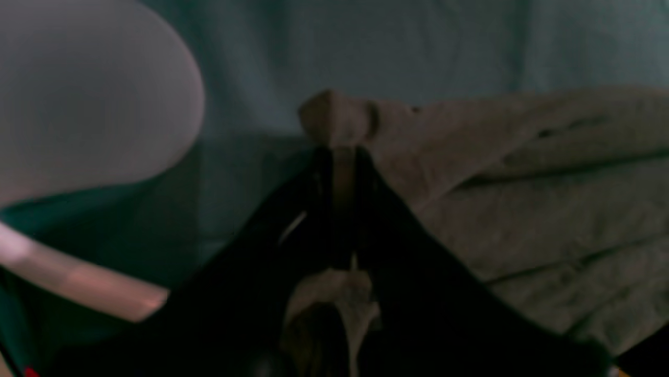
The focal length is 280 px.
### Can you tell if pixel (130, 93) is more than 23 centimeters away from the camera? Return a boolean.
false

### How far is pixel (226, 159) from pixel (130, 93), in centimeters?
about 5 centimeters

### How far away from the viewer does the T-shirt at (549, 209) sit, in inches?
about 7 inches

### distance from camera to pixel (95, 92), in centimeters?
about 12 centimeters

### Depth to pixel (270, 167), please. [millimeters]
about 147 millimeters

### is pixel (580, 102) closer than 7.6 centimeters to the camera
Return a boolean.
false

